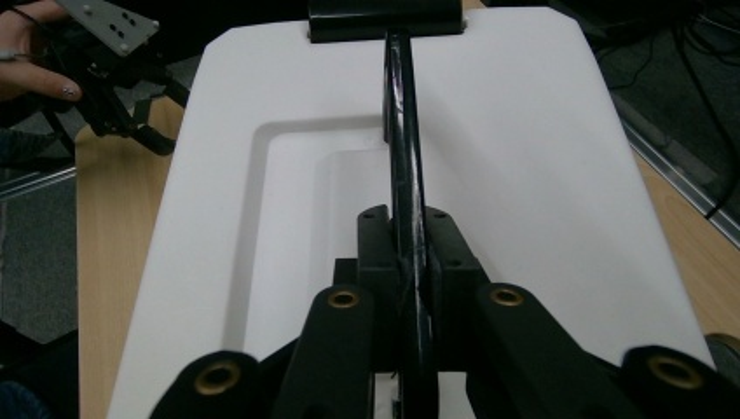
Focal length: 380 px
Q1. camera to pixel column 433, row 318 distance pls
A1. Maybe 7.8 cm.

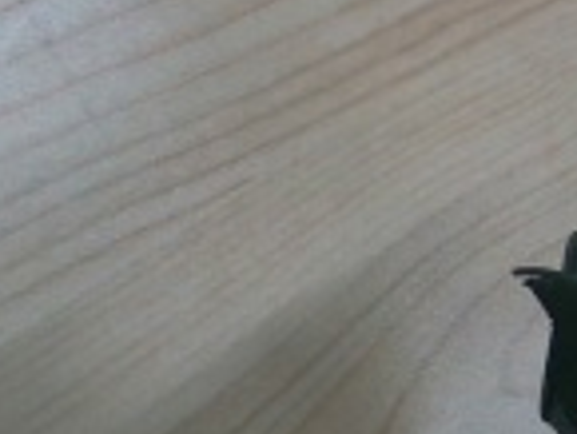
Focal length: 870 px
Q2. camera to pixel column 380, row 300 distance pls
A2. Maybe 12.8 cm.

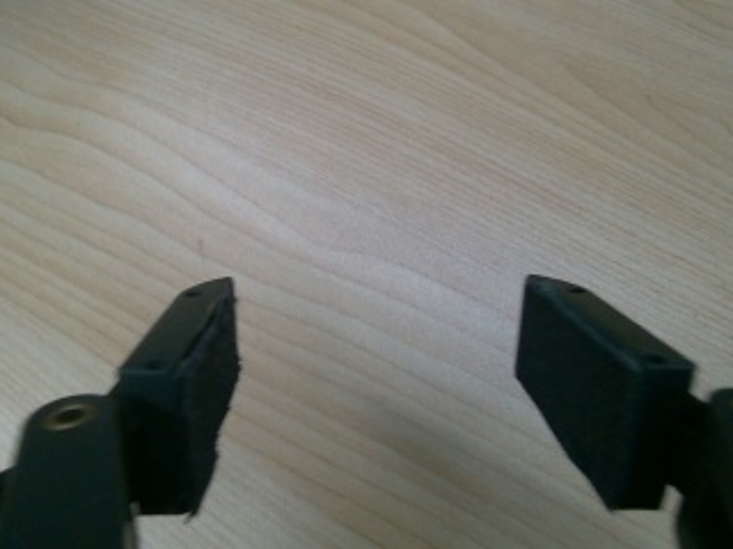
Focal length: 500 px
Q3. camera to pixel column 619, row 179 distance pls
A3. Maybe 17.3 cm.

